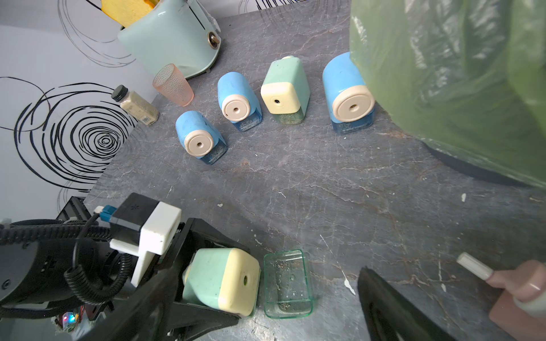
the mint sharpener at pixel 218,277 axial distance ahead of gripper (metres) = 0.06
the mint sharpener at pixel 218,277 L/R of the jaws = left
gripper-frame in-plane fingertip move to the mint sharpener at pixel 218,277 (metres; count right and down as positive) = -0.05, 0.09
